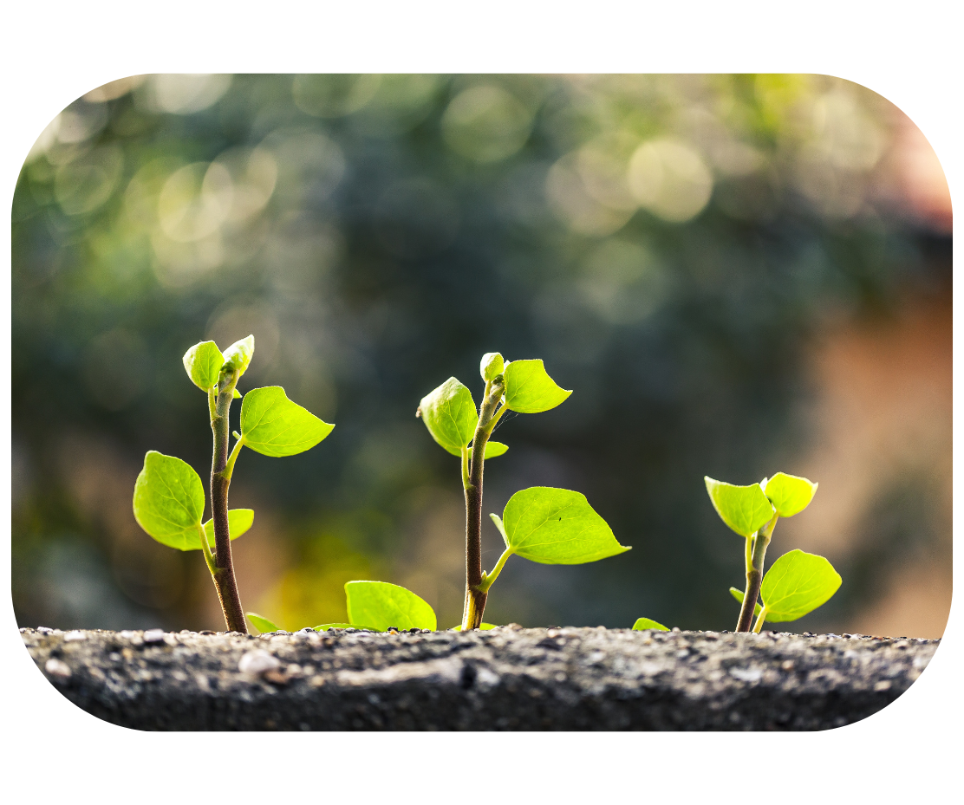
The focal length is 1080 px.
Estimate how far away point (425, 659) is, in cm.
31.6
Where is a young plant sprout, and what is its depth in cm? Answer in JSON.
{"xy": [186, 489], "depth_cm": 36.2}
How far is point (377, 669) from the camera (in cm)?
31.3
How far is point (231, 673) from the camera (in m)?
0.315
